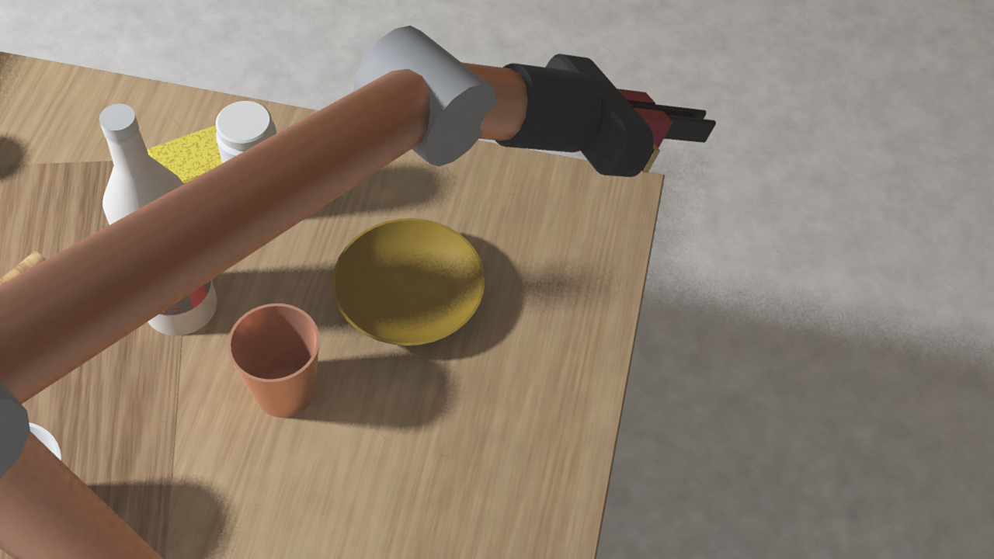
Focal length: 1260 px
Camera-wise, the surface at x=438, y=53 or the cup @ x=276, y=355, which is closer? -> surface at x=438, y=53
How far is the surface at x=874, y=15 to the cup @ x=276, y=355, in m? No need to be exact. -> 2.0
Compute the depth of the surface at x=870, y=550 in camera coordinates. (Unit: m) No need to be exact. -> 2.1
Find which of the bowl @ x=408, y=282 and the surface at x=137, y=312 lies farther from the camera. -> bowl @ x=408, y=282
